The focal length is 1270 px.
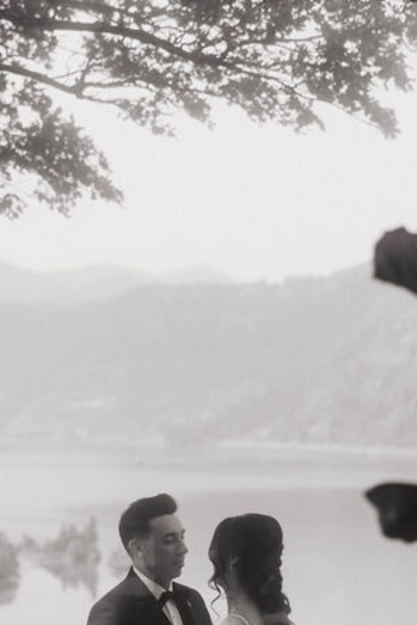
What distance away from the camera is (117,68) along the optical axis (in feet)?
17.3

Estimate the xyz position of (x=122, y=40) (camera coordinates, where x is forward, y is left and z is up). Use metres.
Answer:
(5.28, 0.35, 1.10)

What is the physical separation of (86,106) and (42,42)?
0.30 metres

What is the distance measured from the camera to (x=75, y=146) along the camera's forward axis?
5.29 metres

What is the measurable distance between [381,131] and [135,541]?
8.32 feet

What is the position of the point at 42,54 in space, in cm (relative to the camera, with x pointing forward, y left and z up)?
(526, 67, 104)

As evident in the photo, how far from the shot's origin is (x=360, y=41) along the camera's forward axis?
17.1ft

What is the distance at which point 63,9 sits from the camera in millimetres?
5197

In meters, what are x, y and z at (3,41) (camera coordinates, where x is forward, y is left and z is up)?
(5.23, 0.83, 1.08)

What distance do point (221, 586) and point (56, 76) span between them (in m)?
2.92

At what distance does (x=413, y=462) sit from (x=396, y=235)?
4.40 m

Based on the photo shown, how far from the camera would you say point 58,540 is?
5.17 m

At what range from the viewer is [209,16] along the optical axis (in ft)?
17.2

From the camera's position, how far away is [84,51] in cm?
528

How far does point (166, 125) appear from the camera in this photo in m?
5.29

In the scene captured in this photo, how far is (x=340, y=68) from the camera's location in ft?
17.1

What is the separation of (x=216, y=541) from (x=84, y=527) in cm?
237
